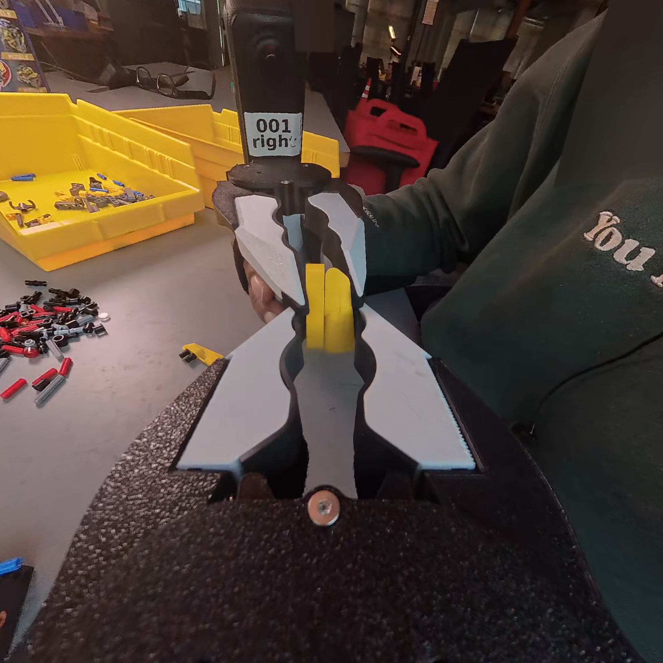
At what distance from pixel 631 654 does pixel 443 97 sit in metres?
1.439

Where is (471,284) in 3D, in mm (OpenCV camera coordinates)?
(125, -42, 248)

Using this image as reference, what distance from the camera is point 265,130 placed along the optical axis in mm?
194

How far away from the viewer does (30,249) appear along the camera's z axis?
26.6cm

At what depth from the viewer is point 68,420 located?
0.198 m

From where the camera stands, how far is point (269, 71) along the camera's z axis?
0.167 meters

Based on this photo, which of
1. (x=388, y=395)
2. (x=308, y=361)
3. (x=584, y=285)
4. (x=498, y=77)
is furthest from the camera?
(x=498, y=77)

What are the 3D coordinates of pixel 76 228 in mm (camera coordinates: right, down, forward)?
(-261, -106, 284)

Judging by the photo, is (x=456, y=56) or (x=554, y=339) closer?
(x=554, y=339)

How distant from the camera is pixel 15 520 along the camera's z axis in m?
0.157

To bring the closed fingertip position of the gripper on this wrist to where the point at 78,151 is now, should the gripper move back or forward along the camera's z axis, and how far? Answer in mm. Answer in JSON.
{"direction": "forward", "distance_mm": 311}

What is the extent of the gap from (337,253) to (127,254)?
0.328 meters

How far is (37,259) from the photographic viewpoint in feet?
0.903

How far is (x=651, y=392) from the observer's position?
0.436 ft

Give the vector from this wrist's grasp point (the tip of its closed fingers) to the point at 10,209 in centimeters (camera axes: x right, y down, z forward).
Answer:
(-41.8, -14.5, 21.0)

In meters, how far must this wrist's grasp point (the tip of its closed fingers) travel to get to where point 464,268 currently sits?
0.305

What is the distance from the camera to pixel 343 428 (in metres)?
0.227

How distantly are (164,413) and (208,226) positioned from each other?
16.39 inches

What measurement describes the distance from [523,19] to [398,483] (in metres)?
6.745

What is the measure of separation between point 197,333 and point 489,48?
1336 millimetres

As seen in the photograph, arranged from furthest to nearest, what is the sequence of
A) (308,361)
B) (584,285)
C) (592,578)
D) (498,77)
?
(498,77) → (308,361) → (584,285) → (592,578)

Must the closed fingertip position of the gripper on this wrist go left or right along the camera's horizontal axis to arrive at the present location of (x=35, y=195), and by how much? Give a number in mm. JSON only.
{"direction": "left", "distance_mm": 420}

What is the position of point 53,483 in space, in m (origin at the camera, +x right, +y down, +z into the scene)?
(-0.171, 0.094, 0.171)

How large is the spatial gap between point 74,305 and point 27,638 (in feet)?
1.043

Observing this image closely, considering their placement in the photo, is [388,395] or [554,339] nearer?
[388,395]

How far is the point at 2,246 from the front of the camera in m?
0.314
